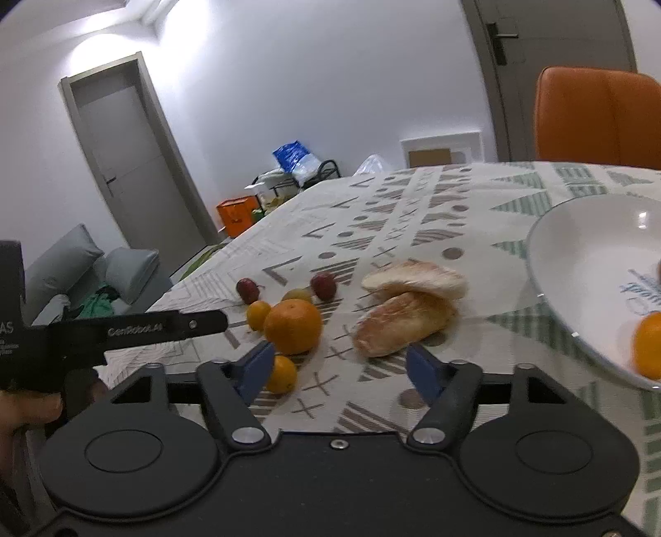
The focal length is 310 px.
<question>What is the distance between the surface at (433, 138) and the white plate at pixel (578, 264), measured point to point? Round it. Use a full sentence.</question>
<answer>The 3D distance between the surface at (433, 138) and the white plate at pixel (578, 264) comes to 1.5 m.</answer>
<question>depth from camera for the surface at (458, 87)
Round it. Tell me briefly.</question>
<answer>The camera depth at the surface at (458, 87) is 1.3 m.</answer>
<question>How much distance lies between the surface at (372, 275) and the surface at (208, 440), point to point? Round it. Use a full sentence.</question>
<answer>The estimated distance from the surface at (208, 440) to the surface at (372, 275) is 0.2 m.</answer>
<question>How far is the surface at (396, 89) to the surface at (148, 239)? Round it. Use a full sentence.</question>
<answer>The surface at (148, 239) lies at a distance from the surface at (396, 89) of about 2.3 m.</answer>
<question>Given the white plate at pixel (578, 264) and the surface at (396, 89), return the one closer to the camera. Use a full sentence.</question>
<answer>For the white plate at pixel (578, 264) versus the surface at (396, 89), closer to the camera is the white plate at pixel (578, 264).</answer>
